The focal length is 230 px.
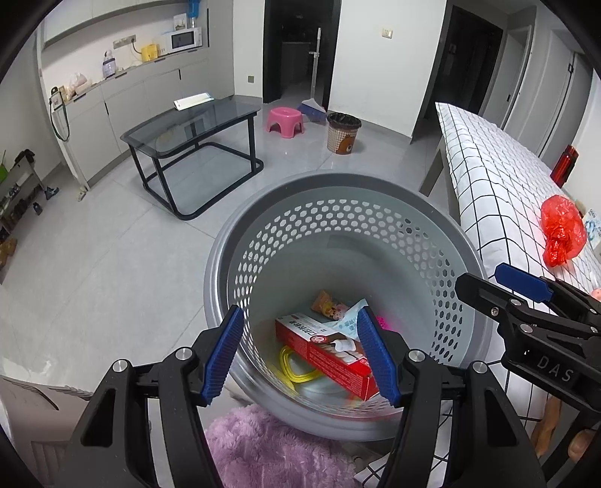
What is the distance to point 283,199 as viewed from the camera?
0.245 m

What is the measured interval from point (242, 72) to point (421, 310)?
9.858ft

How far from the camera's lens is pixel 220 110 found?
110.5 cm

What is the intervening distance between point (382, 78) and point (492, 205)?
6.912 ft

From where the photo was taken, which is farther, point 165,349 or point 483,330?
point 165,349

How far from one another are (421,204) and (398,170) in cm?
158.1

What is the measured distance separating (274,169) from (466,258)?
4.682 feet

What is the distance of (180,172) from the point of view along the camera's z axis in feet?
4.590

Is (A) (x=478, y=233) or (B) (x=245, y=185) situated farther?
(B) (x=245, y=185)

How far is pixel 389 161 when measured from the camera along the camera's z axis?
166.0 cm

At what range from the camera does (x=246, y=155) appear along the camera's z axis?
1.505 meters

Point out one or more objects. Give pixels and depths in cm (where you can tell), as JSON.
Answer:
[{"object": "round grey perforated plastic basket", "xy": [338, 210], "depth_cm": 28.9}, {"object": "fluffy lilac rug", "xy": [271, 451]}]

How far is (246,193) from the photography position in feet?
4.275

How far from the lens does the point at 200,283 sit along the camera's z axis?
0.945 meters

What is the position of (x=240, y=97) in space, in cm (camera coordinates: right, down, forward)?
(-77.3, -194.4, 235.0)

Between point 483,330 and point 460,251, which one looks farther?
point 460,251

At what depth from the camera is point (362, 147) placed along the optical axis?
174.7 centimetres

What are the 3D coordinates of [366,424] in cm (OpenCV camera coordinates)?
(3.9, 10.5, 10.7)
